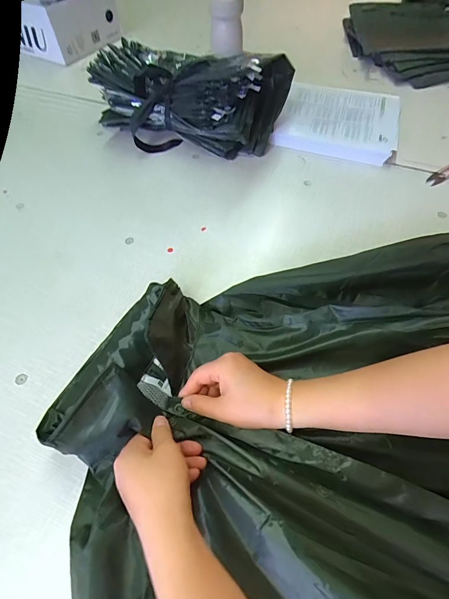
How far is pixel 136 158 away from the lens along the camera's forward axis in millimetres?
633

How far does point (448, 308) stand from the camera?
397 millimetres

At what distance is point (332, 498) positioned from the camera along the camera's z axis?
0.298 m

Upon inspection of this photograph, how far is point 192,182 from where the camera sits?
592 mm

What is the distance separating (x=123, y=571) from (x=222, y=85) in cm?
66.4

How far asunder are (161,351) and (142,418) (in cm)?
6.9

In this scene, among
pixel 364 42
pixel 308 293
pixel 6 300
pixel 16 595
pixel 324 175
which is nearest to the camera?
pixel 16 595

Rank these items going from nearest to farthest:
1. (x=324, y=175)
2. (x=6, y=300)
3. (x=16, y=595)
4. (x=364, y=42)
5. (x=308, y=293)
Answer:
(x=16, y=595) → (x=308, y=293) → (x=6, y=300) → (x=324, y=175) → (x=364, y=42)

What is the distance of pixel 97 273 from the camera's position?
1.603 ft

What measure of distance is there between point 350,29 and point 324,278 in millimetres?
850

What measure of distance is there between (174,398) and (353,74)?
0.917m

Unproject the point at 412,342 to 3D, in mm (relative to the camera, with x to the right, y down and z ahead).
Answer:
(201, 46, 355)

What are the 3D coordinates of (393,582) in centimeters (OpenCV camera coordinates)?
(14.5, 24.3, 28.5)

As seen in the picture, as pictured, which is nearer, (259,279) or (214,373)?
(214,373)

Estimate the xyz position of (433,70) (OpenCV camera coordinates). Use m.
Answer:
(0.502, -0.550, 0.795)

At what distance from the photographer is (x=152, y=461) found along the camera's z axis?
284mm

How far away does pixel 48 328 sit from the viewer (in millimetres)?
441

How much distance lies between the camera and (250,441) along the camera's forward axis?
1.098ft

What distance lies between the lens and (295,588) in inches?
10.90

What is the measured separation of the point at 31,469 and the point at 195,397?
0.189 meters

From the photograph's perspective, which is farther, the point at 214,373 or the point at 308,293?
the point at 308,293

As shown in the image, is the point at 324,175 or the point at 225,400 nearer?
the point at 225,400

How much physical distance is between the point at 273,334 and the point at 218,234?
0.211 metres
